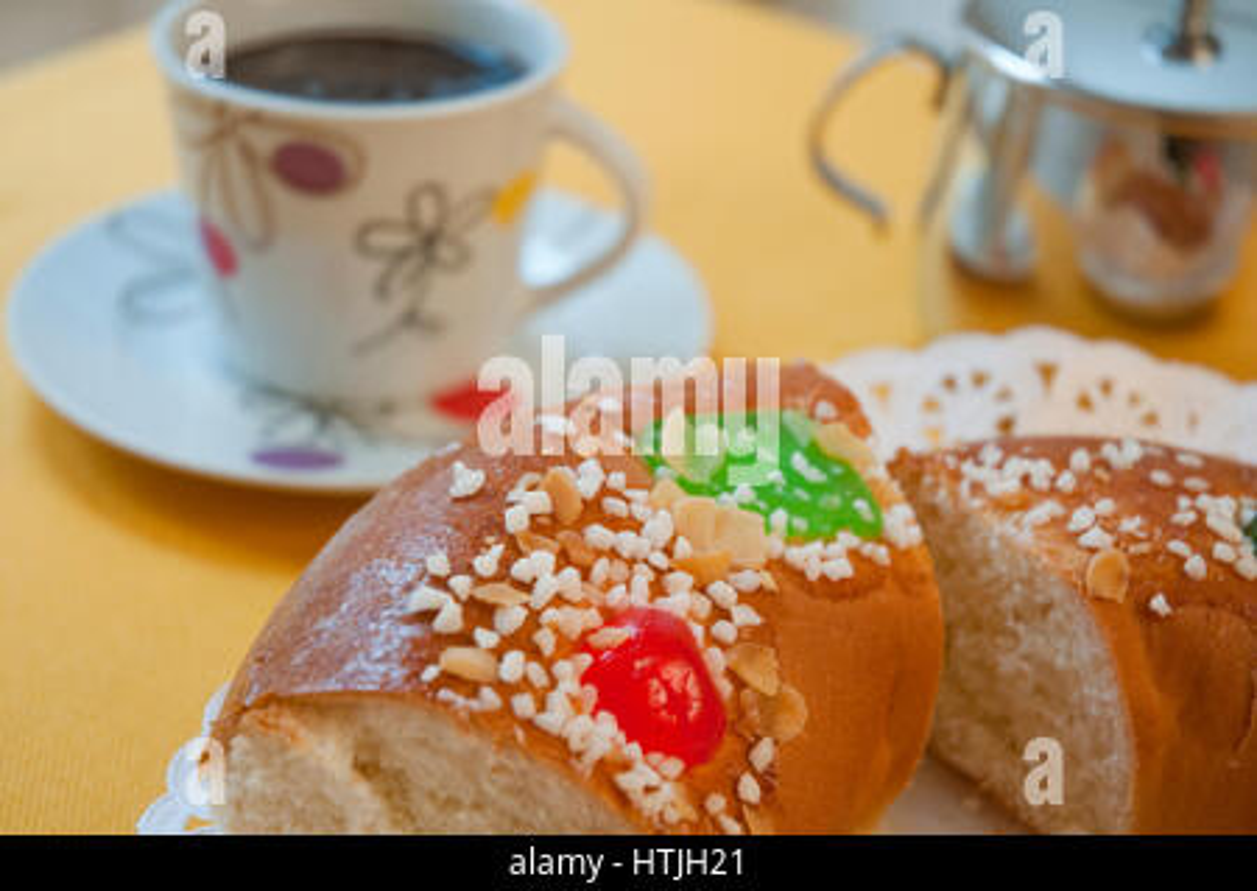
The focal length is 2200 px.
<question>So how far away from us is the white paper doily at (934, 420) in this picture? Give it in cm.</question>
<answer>38.3 cm from the camera.</answer>
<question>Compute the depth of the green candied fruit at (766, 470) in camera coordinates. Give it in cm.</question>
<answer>Around 32.2 cm.</answer>
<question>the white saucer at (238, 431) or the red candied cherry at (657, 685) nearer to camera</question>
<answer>It's the red candied cherry.</answer>
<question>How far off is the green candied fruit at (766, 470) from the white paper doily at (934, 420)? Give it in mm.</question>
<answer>Close to 70 mm.</answer>
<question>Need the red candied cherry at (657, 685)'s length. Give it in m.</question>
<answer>It measures roughly 0.022 m.</answer>
